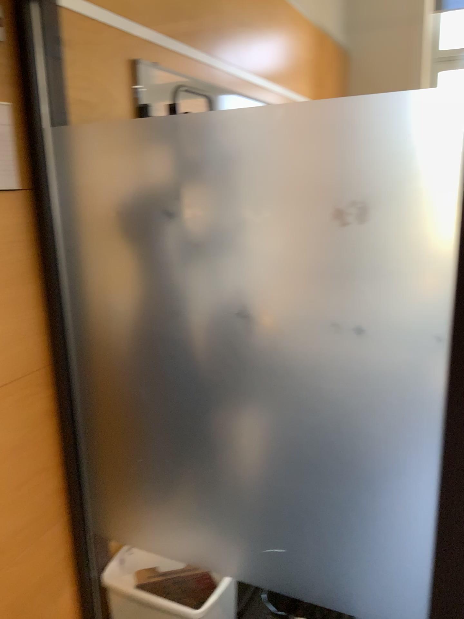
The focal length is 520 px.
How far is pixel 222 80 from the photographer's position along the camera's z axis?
7.65 feet

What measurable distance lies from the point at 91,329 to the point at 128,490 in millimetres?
512

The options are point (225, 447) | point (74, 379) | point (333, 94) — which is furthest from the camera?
point (333, 94)

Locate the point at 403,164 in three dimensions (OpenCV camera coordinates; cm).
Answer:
(35, -28, 104)

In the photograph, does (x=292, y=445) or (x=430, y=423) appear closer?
(x=430, y=423)

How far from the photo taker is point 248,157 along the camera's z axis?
1.15 meters

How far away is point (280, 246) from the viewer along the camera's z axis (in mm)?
1182

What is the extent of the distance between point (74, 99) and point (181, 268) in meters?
0.65

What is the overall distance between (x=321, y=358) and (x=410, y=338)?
0.20m

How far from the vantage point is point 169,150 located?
1235 mm

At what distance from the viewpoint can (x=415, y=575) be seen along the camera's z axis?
1.20m

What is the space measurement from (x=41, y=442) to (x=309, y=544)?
79 centimetres

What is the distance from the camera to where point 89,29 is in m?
1.61

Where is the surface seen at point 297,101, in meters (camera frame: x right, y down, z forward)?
(0.14, -0.43, 1.11)

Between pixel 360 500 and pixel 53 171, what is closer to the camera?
pixel 360 500

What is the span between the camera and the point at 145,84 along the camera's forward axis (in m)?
1.67

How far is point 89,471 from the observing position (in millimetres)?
1646

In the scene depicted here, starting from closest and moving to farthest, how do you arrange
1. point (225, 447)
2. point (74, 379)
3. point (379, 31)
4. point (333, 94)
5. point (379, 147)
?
1. point (379, 147)
2. point (225, 447)
3. point (74, 379)
4. point (333, 94)
5. point (379, 31)

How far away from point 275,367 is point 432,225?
1.58 feet

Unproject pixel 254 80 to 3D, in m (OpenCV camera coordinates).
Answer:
(0.12, -1.13, 2.62)

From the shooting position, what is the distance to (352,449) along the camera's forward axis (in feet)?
3.99

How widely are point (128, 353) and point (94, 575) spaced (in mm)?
824

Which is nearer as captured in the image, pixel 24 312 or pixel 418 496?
pixel 418 496
